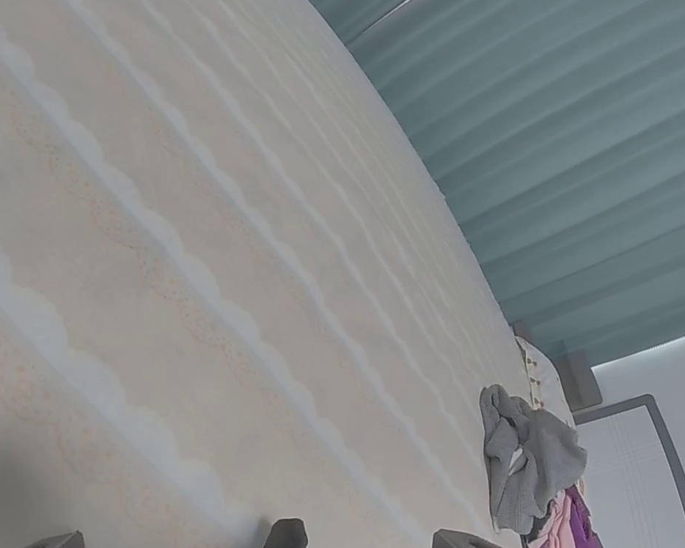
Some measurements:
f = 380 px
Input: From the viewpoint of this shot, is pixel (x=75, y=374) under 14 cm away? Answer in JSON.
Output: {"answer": true}
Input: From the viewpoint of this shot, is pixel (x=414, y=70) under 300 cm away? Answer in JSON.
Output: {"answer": true}
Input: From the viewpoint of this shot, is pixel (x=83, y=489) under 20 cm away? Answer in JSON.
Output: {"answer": true}
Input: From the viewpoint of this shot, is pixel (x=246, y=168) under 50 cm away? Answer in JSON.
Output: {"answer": true}
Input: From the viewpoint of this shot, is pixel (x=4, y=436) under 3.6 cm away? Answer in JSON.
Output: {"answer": false}
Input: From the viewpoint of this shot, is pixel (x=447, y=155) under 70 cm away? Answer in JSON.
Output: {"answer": false}
